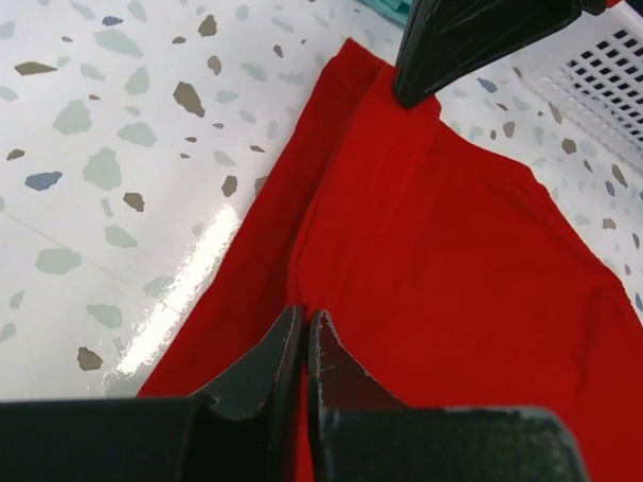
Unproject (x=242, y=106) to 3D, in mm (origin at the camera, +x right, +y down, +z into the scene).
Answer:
(-50, -85, 263)

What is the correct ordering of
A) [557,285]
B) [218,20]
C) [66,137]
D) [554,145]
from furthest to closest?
[554,145], [557,285], [218,20], [66,137]

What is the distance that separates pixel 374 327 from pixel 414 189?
0.336 ft

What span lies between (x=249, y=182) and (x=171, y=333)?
0.10m

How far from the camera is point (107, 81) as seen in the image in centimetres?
23.5

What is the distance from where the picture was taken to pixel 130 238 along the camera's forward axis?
0.21m

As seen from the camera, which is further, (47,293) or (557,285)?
(557,285)

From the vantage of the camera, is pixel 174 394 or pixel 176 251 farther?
pixel 176 251

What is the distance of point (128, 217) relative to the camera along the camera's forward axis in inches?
8.52

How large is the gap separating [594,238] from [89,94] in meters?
0.40

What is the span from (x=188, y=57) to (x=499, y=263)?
0.833 feet

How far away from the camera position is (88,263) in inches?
7.98

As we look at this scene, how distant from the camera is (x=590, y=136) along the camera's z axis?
400mm

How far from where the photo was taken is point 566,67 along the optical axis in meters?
0.35

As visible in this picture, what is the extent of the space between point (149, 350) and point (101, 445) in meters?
0.19

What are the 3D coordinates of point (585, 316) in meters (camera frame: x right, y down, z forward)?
(0.205, 0.059, 0.313)

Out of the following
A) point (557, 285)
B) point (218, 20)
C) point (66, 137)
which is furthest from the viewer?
point (557, 285)

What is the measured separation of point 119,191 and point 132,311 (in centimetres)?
6.5

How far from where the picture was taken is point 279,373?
0.09 metres

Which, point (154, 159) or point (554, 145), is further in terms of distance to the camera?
point (554, 145)

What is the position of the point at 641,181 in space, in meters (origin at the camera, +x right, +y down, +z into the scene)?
(0.325, -0.060, 0.410)

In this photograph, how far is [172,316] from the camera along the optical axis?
0.21m

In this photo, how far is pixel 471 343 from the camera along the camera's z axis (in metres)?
0.27
